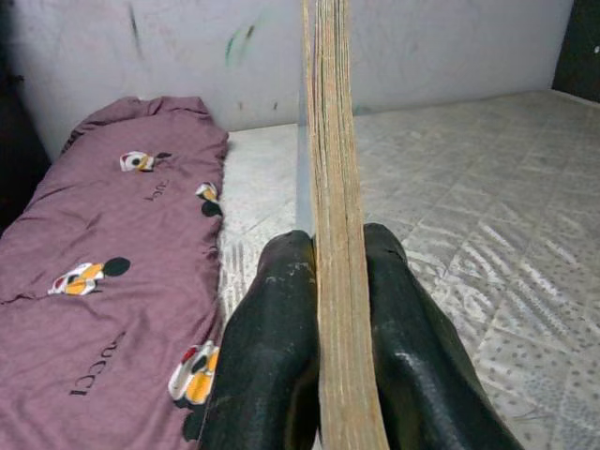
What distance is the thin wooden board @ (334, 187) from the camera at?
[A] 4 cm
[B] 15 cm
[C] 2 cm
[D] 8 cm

D

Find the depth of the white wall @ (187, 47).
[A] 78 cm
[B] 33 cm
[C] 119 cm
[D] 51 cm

C

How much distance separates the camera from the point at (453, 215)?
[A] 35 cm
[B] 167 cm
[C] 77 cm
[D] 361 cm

C

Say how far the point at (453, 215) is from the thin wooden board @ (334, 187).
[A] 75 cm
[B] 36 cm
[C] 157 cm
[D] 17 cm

A

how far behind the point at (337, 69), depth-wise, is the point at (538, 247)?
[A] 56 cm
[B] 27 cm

A

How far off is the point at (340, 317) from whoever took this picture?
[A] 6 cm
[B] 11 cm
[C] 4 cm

A

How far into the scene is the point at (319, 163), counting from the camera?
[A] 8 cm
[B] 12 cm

A

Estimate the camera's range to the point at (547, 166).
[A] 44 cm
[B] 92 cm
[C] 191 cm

B

